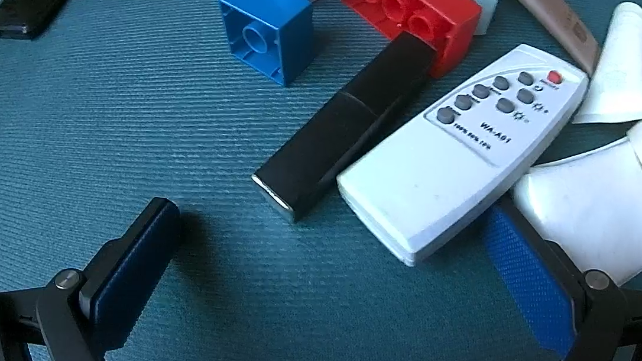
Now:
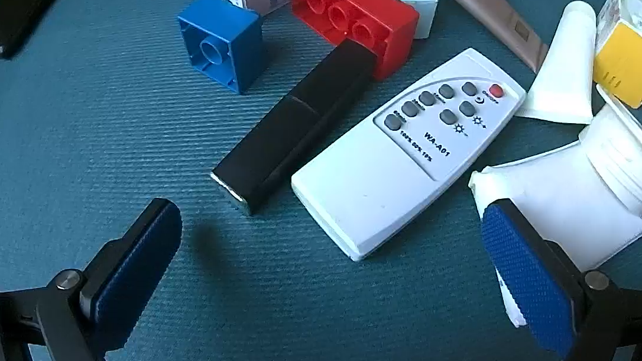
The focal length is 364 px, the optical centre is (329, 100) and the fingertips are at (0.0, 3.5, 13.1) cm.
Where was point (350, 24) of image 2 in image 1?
[407, 15]
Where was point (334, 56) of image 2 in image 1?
[391, 50]
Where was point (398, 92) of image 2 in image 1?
[454, 86]
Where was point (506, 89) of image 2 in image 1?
[564, 74]
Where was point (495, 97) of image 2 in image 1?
[553, 84]
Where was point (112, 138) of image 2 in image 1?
[143, 129]
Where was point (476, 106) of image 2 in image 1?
[535, 94]
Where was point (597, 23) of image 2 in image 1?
out of view
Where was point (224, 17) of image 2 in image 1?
[270, 1]
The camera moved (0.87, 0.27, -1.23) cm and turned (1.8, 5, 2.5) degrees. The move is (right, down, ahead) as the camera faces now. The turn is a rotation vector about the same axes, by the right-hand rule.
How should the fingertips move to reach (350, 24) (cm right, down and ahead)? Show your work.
In image 1: (407, 15)
Lens distortion: too large to triangulate
Depth: about 16.3 cm
Right of the camera = (x - centre x) * depth / focal length = (350 - 329) * 16.3 / 364 = 0.9 cm
Down from the camera = (y - centre y) * depth / focal length = (24 - 100) * 16.3 / 364 = -3.4 cm
From the fingertips = (right, down, depth) - fingertips = (0.9, -3.4, 16.3) - (0.0, 3.5, 13.1) = (0.9, -6.9, 3.2) cm
Between the fingers? no
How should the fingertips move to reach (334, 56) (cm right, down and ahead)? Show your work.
In image 1: (391, 50)
Lens distortion: small
Without the rotation = (391, 50) rotated by (-1.8, -5, -2.5) degrees = (357, 60)
Shift in x = 357 - 334 = 23 px
Pixels from centre = 357 - 329 = 28 px
Depth = (focal length * move right - pixels from centre * move ahead) / shift = (364 * 0.87 - 28 * (-1.23)) / 23 = (316.68 - (-34.44)) / 23 = 351.12 / 23 = 15.3 cm
Right of the camera = (x - centre x) * depth / focal length = (334 - 329) * 15.3 / 364 = 0.2 cm
Down from the camera = (y - centre y) * depth / focal length = (56 - 100) * 15.3 / 364 = -1.8 cm
From the fingertips = (right, down, depth) - fingertips = (0.2, -1.8, 15.3) - (0.0, 3.5, 13.1) = (0.2, -5.3, 2.2) cm
Between the fingers? no
